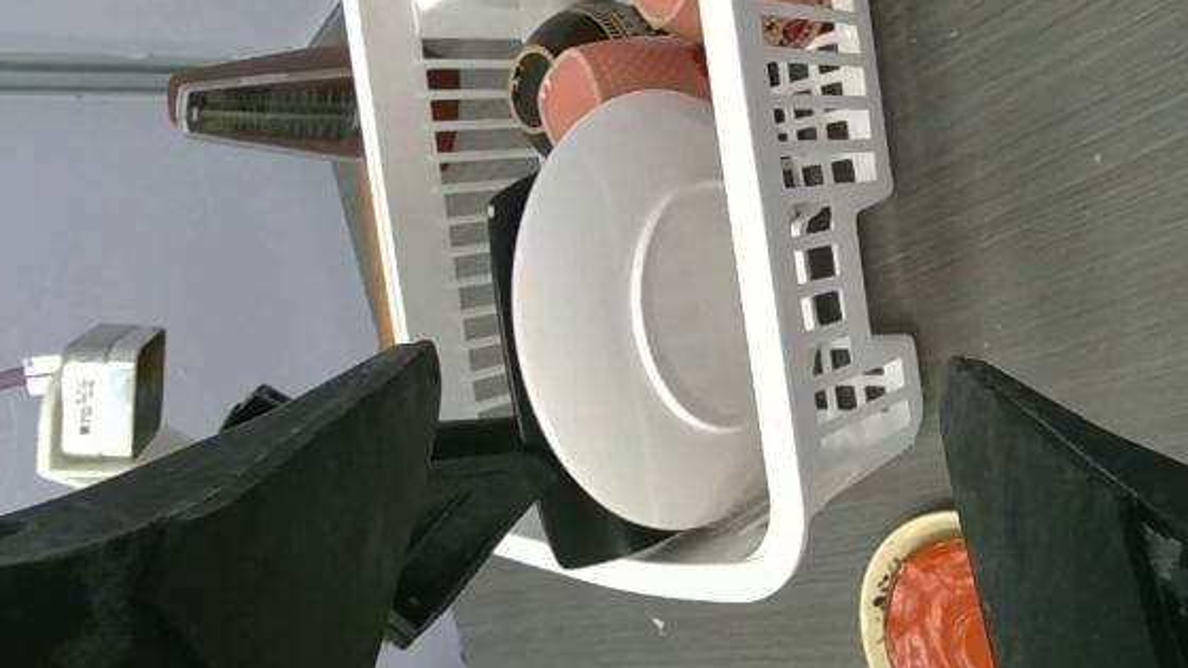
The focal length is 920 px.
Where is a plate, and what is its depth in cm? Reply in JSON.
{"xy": [631, 327], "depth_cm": 37.1}
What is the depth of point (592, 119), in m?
0.385
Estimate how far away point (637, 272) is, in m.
0.374
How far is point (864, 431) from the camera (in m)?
0.426
